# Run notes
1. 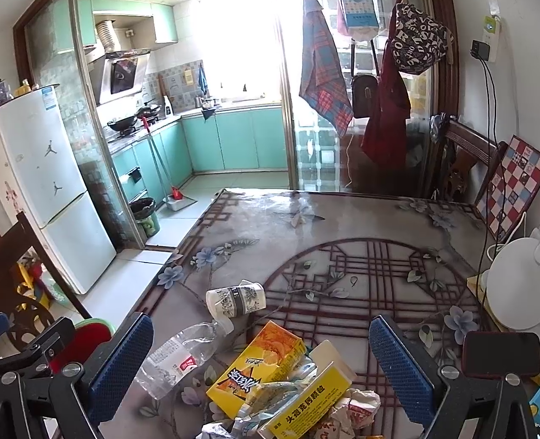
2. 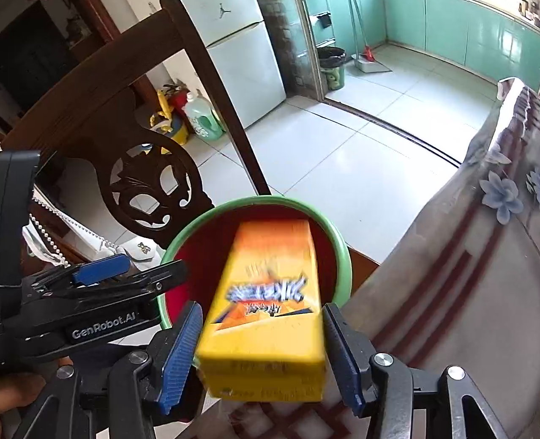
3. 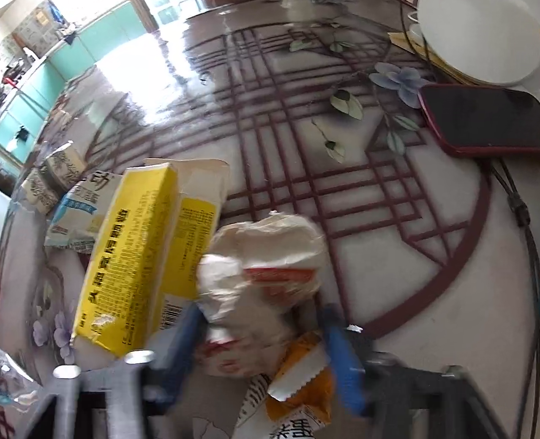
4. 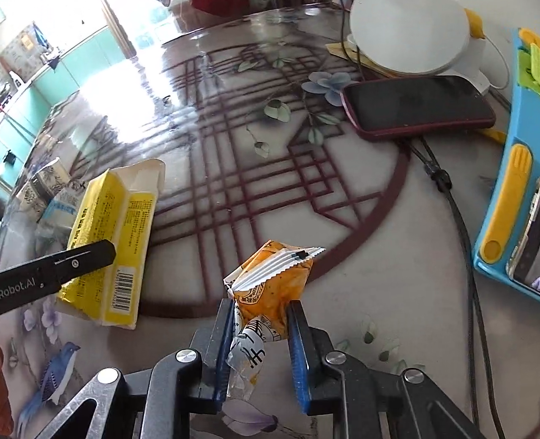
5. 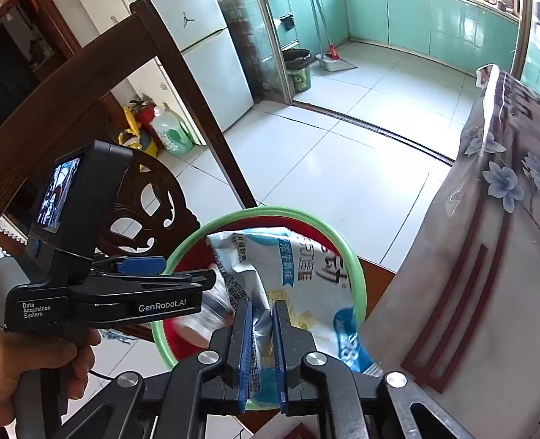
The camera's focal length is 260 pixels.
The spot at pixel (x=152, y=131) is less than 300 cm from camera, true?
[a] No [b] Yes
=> b
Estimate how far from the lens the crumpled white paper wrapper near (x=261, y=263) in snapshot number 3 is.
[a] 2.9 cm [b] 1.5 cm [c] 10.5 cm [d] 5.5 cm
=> c
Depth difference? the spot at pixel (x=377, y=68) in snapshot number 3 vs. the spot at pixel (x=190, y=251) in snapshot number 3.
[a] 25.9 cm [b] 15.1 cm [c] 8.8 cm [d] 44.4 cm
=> c
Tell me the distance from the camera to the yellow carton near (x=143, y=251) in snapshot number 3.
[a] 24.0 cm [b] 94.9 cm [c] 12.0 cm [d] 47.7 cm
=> c
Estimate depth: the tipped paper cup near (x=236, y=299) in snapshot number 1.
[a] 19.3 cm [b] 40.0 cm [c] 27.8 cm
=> b
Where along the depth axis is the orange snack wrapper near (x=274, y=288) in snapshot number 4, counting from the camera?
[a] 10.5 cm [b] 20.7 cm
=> a
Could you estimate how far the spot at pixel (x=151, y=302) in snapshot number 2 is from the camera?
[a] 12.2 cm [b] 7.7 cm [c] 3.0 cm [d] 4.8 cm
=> a
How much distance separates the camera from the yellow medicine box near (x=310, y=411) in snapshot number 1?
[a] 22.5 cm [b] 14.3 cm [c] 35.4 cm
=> a
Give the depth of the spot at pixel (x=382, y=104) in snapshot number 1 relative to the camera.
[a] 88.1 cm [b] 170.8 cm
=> a
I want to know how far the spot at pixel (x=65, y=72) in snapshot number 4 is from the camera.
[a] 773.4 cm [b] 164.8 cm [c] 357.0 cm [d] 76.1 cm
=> b
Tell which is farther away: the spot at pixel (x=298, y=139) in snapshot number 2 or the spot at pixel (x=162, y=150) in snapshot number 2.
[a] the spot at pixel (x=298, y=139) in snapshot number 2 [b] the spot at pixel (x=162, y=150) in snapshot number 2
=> a
